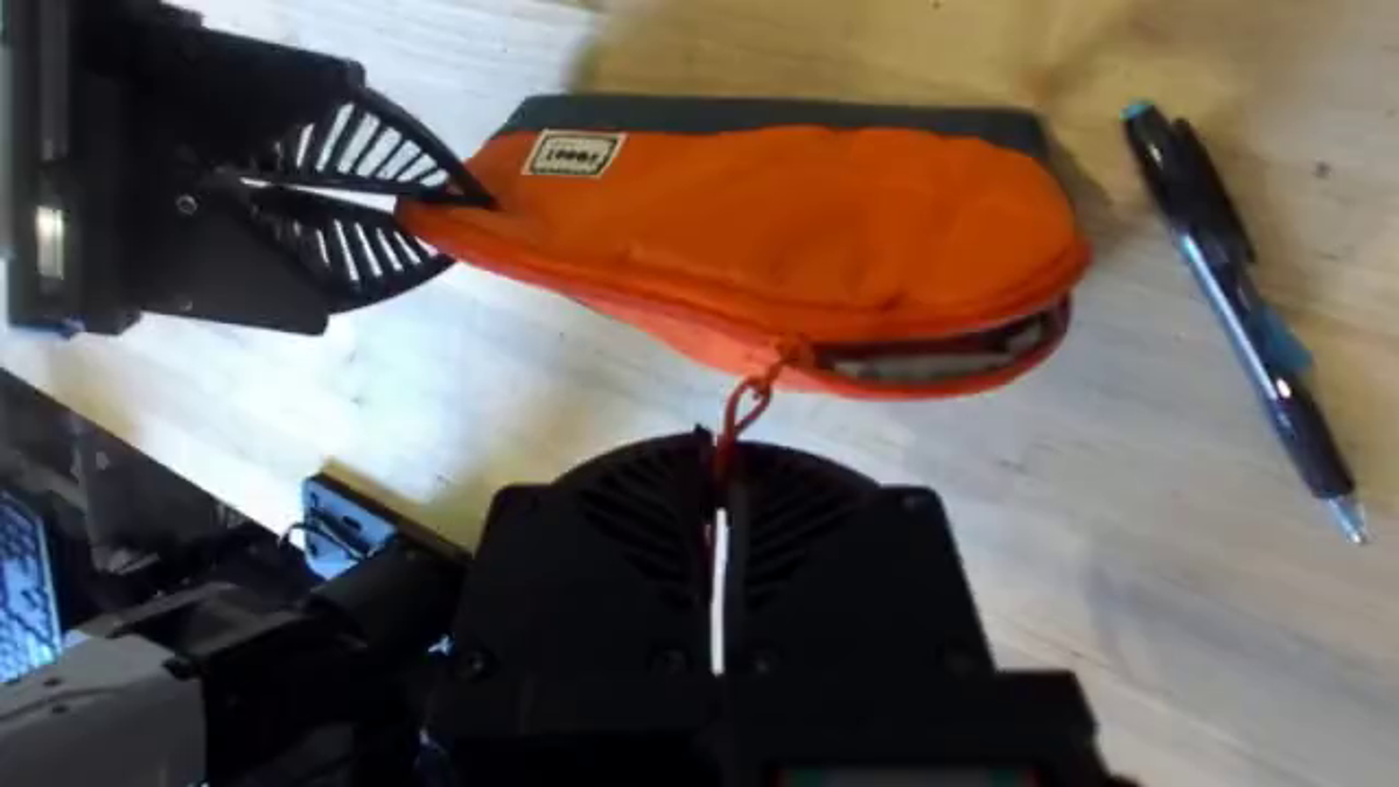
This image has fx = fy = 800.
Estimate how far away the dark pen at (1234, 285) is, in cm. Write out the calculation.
True span ≈ 15.1 cm
Edges: (1146, 104), (1359, 543)
Span in the image = √((1359 − 1146)² + (543 − 104)²) = 488 px
Depth = focal length × true span ÷ span in the image = 800 × 15.1 ÷ 488 = 24.8 cm
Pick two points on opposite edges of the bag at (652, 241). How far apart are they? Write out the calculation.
True span ≈ 21.2 cm
Edges: (408, 231), (1088, 260)
Span in the image = √((1088 − 408)² + (260 − 231)²) = 681 px
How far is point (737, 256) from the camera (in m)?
0.222
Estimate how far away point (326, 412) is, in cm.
47.9
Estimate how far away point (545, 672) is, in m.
0.107
